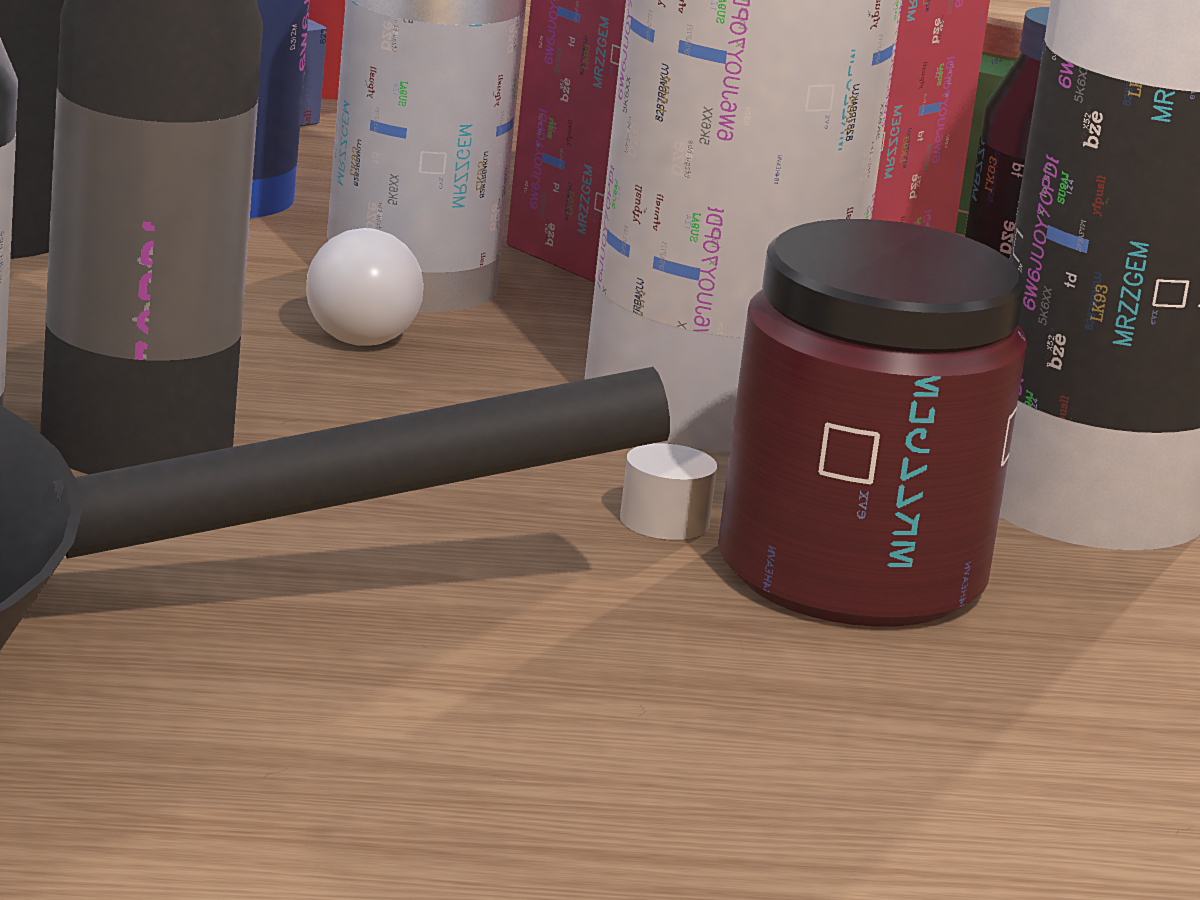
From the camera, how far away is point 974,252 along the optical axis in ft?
3.447

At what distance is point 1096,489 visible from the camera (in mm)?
1108

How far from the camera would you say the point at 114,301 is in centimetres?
106.2

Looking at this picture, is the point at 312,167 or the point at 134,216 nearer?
the point at 134,216

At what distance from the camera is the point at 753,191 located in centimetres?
112.3

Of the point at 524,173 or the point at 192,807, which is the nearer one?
the point at 192,807

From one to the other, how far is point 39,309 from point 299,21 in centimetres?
16.6

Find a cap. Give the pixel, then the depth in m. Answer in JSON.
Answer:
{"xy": [668, 491], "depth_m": 1.079}

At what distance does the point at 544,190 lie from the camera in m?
1.302

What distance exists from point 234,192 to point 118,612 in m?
0.142

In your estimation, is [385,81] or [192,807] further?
[385,81]

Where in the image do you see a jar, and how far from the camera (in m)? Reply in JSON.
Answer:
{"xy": [873, 422], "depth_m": 1.012}

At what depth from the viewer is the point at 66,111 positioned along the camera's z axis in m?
1.053

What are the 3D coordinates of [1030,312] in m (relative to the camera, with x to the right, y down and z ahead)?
(0.134, -0.043, 1.105)

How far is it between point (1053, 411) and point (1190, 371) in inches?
1.72

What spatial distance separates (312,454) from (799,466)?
0.474ft

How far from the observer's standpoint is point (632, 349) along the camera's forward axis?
45.54 inches

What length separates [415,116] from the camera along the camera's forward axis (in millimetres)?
1220

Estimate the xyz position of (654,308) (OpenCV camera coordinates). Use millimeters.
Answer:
(18, -46, 1146)
